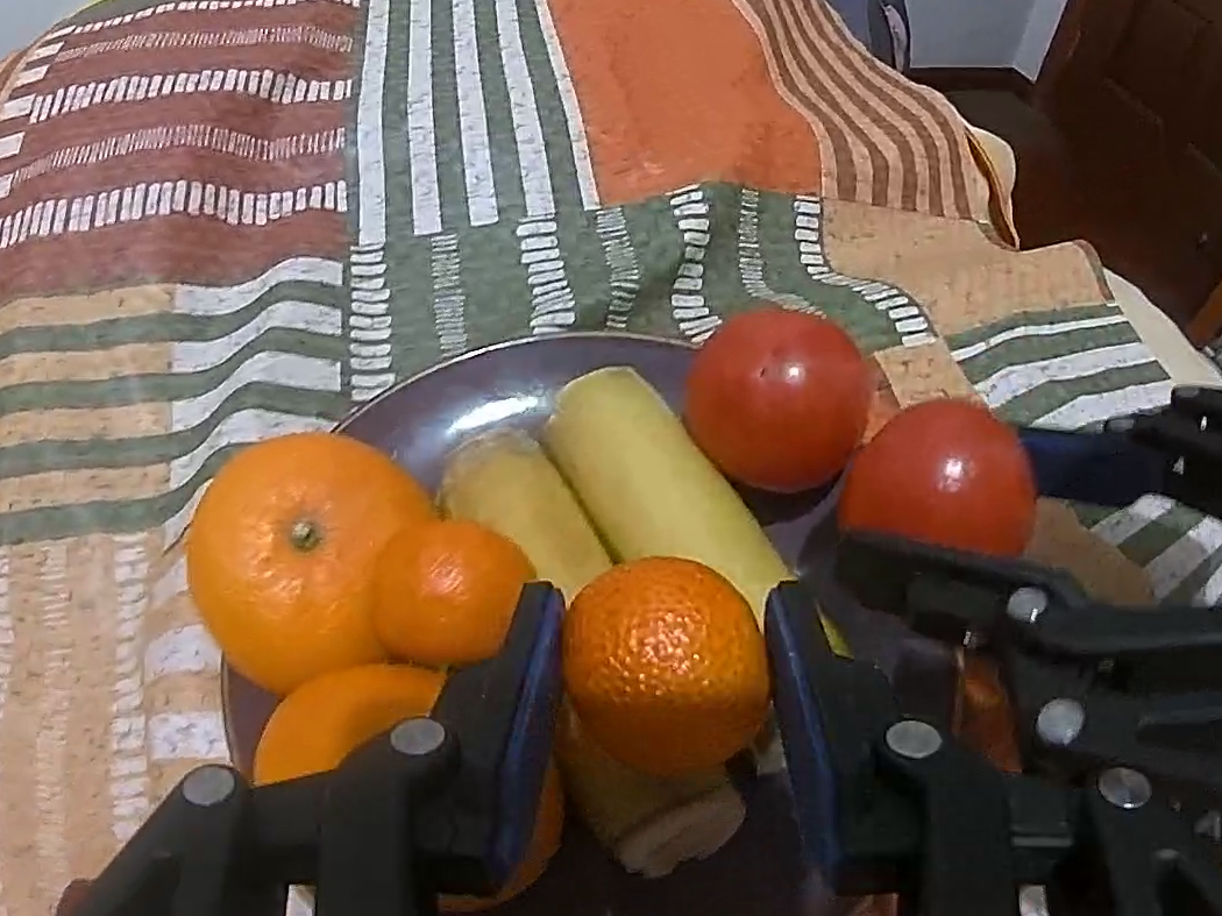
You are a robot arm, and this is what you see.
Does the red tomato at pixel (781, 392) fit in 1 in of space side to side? No
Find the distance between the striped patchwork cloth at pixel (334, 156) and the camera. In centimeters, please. About 27.9 cm
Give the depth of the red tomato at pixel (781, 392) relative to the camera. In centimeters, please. About 17.4 cm
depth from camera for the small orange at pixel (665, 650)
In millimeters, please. About 103 mm
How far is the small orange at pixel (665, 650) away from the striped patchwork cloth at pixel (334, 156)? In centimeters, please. About 27.6 cm
